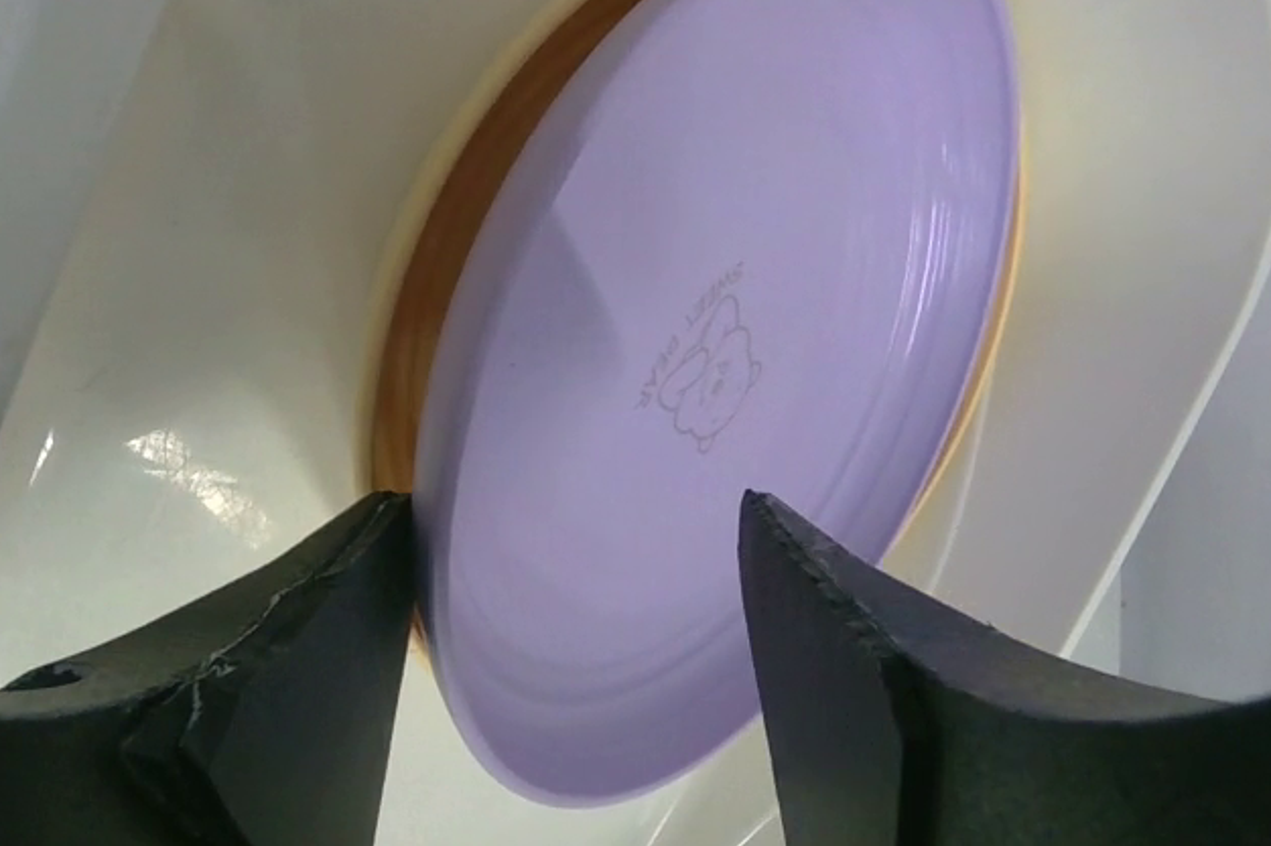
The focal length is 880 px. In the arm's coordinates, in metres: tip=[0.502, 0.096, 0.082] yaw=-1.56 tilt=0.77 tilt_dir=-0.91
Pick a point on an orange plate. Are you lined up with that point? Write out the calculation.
Orange plate: pixel (421, 305)
Where the gripper would land, going straight down: (500, 458)
Offset right in the image ≈ 0.000 m
Offset up in the image ≈ 0.023 m
Image right, in the arm's axes = (cos(yaw), sin(yaw)) = (cos(-1.56), sin(-1.56)) = (0.011, -1.000)
Image up, in the arm's axes = (-sin(yaw), cos(yaw)) = (1.000, 0.011)
Move = offset right × image right + offset up × image up = 0.000 × (0.011, -1.000) + 0.023 × (1.000, 0.011) = (0.023, 0.000) m
New position = tip + move = (0.502, 0.096) + (0.023, 0.000) = (0.525, 0.096) m
Length of the move = √(0.023² + 0.000²) = 0.023 m
Lined up (within 0.02 m)? 0.023 ≥ 0.02, so no
